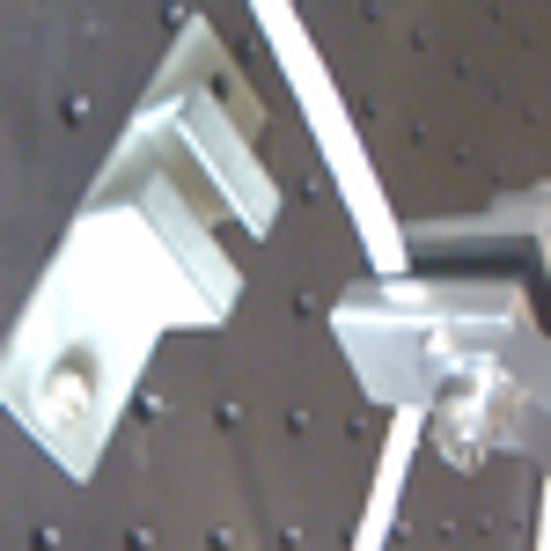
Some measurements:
| Euclidean distance the point at x=238, y=99 to the grey metal fixture near x=128, y=224 | 5.6 centimetres |
| farther from camera (the grey metal fixture near x=128, y=224 vs the point at x=238, y=99) | the point at x=238, y=99 |
| real distance the point at x=466, y=77 to the point at x=47, y=150 | 16.5 centimetres |
